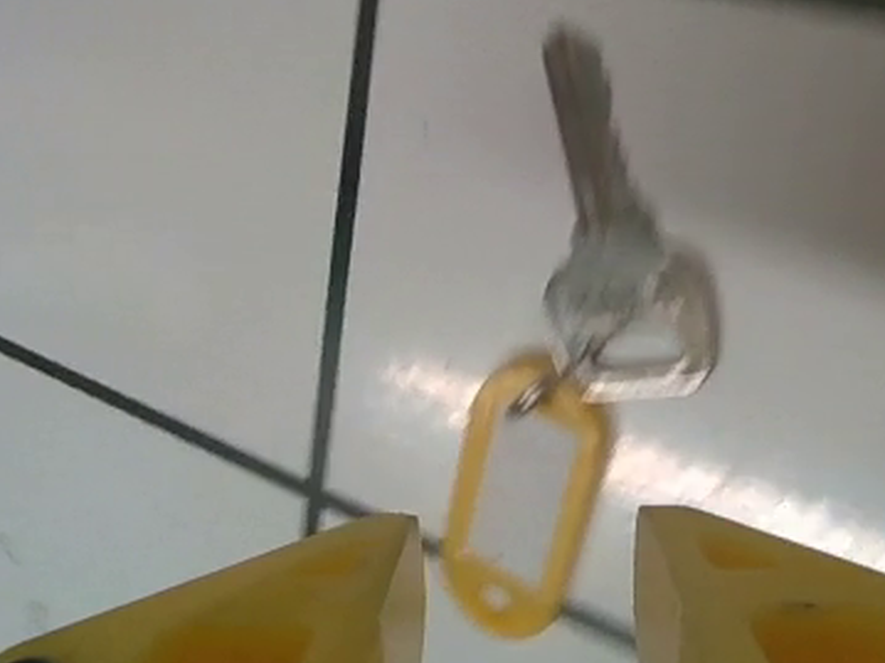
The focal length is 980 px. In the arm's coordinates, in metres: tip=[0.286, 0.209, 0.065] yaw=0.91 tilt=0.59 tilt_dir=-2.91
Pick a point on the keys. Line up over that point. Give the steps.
Keys: pixel (605, 274)
Where the gripper would land: (696, 407)
Error right in the image ≈ -0.013 m
Error up in the image ≈ 0.019 m
Image right, in the arm's axes = (cos(yaw), sin(yaw)) = (cos(0.91), sin(0.91)) = (0.614, 0.790)
Image up, in the arm's axes = (-sin(yaw), cos(yaw)) = (-0.790, 0.614)
Move = error right × image right + error up × image up = -0.013 × (0.614, 0.790) + 0.019 × (-0.790, 0.614) = (-0.023, 0.001) m
New position = tip + move = (0.286, 0.209) + (-0.023, 0.001) = (0.263, 0.210) m
Distance to move = √((-0.023)² + 0.001²) = 0.023 m
Lined up before moving (within 0.02 m)? 0.023 ≥ 0.02, so no
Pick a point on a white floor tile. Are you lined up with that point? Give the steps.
White floor tile: pixel (141, 94)
Where the gripper would land: (696, 407)
Error right in the image ≈ -0.104 m
Error up in the image ≈ 0.047 m
Image right, in the arm's axes = (cos(yaw), sin(yaw)) = (cos(0.91), sin(0.91)) = (0.614, 0.790)
Image up, in the arm's axes = (-sin(yaw), cos(yaw)) = (-0.790, 0.614)
Move = error right × image right + error up × image up = -0.104 × (0.614, 0.790) + 0.047 × (-0.790, 0.614) = (-0.101, -0.053) m
New position = tip + move = (0.286, 0.209) + (-0.101, -0.053) = (0.185, 0.156) m
Distance to move = √((-0.101)² + (-0.053)²) = 0.114 m
Lined up (within 0.02 m)? 0.114 ≥ 0.02, so no
